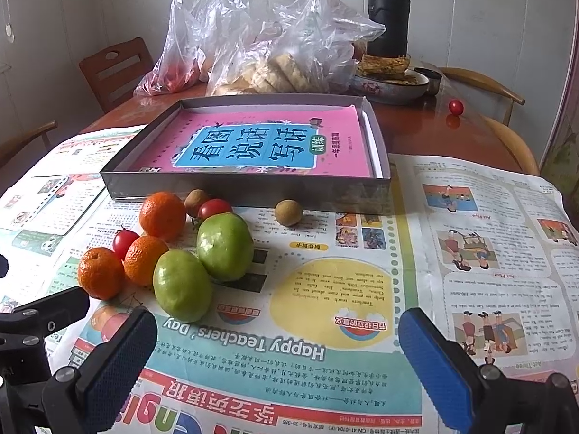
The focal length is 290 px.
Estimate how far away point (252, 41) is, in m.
0.428
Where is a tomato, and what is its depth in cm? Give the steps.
Pixel: (215, 206)
Opposite edges: (198, 212), (228, 203)
Size in the image = √((228 - 198)² + (212 - 203)²) = 31 px
Physical size ≈ 2.7 cm
Depth = focal length · physical size / size in the image = 290 · 2.7 / 31 = 25.3 cm
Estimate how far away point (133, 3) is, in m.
0.949
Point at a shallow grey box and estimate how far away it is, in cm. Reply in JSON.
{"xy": [336, 193], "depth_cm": 25.2}
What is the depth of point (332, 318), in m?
0.187
